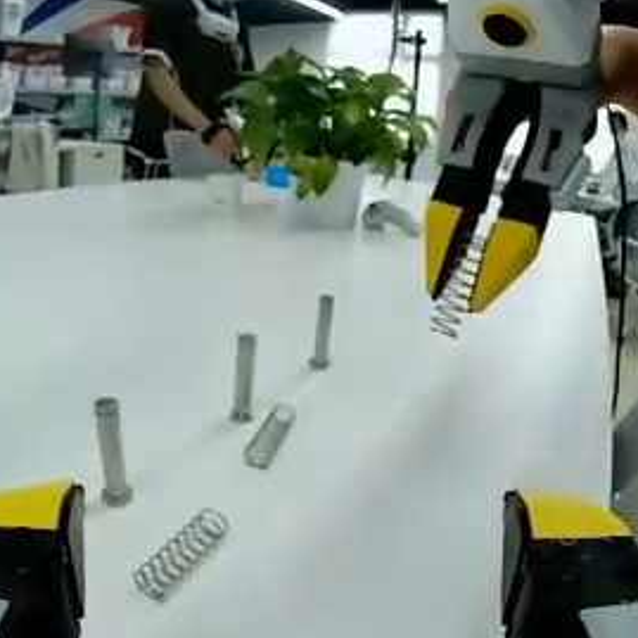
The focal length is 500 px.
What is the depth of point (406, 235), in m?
0.94
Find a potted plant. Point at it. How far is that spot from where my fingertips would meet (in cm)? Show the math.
Where the fingertips would meet: at (319, 496), depth ≈ 11.6 cm
Potted plant: at (316, 122), depth ≈ 83.2 cm
Ahead = object depth − fingertip depth = 83.2 − 11.6 = 71.6 cm
Right of the fingertips ≈ 1.6 cm
Down from the fingertips ≈ -29.5 cm
Total distance = √(ahead² + right² + down²) = √(71.6² + 1.6² + (-29.5)²) = 77.5 cm
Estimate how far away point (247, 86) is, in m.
0.89
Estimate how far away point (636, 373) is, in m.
2.17
